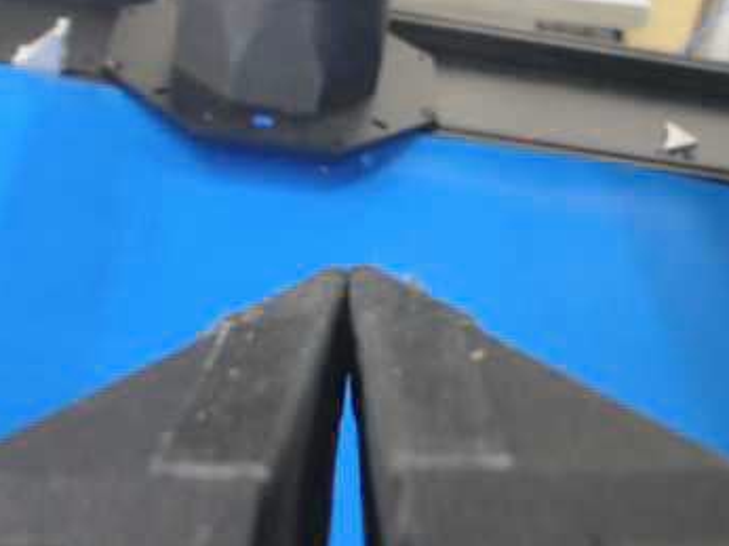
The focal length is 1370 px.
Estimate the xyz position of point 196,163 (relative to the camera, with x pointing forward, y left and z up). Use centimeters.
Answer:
(75.5, 9.3, 6.1)

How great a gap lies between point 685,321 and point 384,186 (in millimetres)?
182

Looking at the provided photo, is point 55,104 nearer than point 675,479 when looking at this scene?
No

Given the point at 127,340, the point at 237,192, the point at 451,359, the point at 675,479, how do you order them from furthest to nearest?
the point at 237,192 > the point at 127,340 > the point at 451,359 > the point at 675,479

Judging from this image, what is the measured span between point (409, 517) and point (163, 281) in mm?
577

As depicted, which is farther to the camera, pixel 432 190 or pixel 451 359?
pixel 432 190

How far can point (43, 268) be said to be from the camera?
64.2cm

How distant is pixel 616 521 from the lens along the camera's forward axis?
0.087 metres

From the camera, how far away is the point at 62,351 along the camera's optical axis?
1.950 ft

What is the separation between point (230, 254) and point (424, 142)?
188mm

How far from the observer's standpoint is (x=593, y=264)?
0.740m

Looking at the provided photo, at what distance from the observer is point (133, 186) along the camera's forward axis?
721 millimetres

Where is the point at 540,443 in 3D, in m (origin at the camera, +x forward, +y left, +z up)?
(0.100, -0.013, -0.012)

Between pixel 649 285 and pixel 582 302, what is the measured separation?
0.049m

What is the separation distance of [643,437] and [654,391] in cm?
56.3

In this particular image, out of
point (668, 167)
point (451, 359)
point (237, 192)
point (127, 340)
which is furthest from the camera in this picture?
point (668, 167)

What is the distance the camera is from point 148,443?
3.98 inches

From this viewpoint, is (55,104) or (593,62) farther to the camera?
(593,62)

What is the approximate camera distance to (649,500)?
89 mm

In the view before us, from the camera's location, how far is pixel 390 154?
805 mm

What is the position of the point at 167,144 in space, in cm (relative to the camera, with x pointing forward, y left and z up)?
(76.5, 11.0, 7.2)

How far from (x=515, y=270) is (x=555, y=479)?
2.071 ft

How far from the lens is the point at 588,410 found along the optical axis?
4.24 inches
